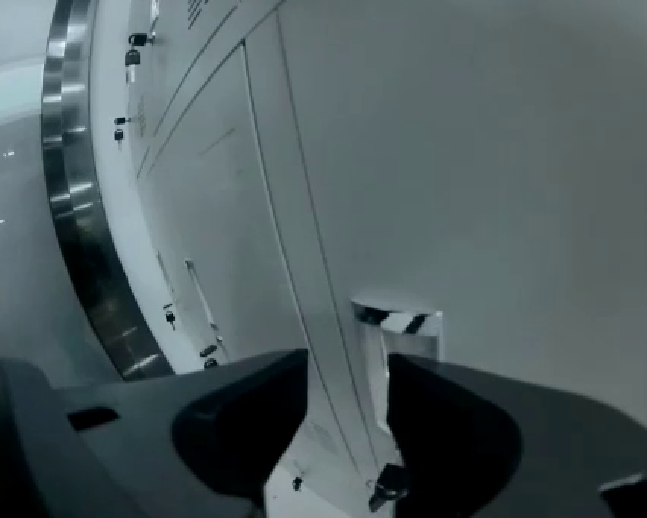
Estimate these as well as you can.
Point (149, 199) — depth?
~379 millimeters.
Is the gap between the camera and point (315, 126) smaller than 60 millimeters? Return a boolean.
False
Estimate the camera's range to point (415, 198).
~70 millimeters.
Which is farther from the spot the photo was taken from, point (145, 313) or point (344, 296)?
Point (145, 313).
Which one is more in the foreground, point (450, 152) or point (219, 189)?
Point (450, 152).
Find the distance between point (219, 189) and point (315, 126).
~106 millimeters.
